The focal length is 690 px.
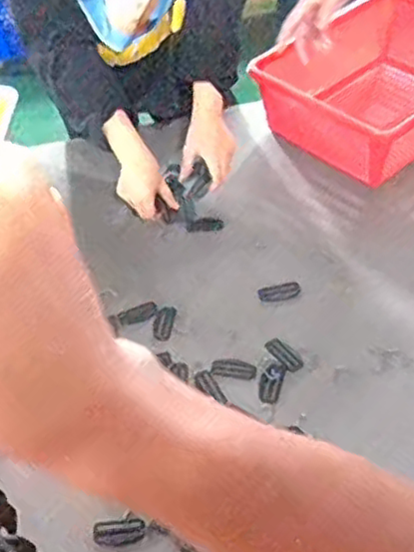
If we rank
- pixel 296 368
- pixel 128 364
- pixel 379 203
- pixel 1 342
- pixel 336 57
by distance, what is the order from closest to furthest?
pixel 1 342 → pixel 128 364 → pixel 296 368 → pixel 379 203 → pixel 336 57

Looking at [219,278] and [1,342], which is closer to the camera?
[1,342]

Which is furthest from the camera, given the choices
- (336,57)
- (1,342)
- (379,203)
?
(336,57)

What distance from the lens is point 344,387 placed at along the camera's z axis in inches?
36.55

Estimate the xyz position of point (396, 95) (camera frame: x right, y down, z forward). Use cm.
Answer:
(36.2, -34.5, 137.9)

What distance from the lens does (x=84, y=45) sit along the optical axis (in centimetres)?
112.5

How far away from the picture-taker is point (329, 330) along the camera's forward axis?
37.86 inches

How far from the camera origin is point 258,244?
1.15 m

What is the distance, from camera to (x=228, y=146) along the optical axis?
3.897 ft

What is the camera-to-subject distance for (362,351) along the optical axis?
37.25 inches

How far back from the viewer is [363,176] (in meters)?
1.17

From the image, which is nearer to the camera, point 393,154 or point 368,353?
point 368,353

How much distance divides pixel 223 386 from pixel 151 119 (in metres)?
0.55

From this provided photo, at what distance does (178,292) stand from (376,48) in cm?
69.7

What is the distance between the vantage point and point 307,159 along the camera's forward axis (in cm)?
124.4

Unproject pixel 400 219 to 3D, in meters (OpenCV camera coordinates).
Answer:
(0.311, -0.090, 1.144)

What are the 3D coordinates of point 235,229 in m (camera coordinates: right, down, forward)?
(0.047, -0.077, 1.160)

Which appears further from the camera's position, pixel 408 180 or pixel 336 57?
pixel 336 57

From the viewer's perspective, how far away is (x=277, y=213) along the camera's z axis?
115.0 centimetres

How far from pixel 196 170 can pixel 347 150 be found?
0.831 ft

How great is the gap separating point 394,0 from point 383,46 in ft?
0.35

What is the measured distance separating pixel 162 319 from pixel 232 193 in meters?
0.28

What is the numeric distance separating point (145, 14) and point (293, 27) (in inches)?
9.05
